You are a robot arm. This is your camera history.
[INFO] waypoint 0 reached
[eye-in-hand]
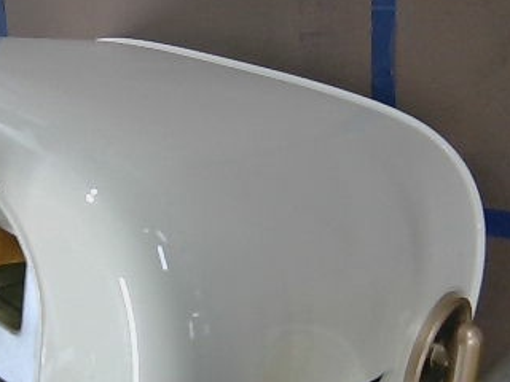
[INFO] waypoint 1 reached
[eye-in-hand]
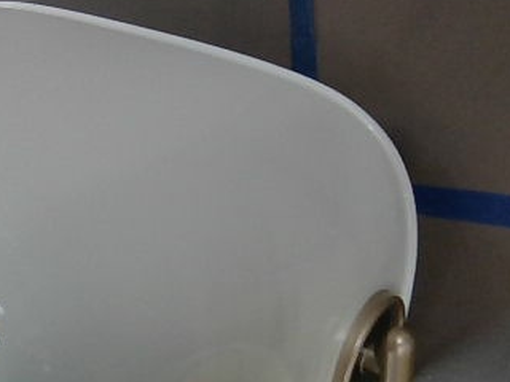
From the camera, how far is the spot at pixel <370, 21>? 236 mm
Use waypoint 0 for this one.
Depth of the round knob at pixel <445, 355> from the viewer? 235 mm
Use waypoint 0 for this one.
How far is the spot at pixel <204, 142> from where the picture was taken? 185 mm
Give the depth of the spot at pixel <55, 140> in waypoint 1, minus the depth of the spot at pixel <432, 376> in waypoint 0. -75 mm
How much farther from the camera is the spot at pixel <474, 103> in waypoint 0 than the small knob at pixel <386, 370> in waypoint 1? 63 mm
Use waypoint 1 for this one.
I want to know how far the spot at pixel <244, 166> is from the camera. 180 mm
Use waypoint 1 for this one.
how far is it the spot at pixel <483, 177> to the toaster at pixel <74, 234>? 135 mm
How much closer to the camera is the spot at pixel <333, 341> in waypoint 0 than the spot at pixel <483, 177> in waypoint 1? 37 mm
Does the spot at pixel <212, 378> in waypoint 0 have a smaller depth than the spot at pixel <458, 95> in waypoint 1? yes
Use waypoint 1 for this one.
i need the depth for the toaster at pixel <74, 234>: 140 mm
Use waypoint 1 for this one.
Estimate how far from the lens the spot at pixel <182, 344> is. 149 mm
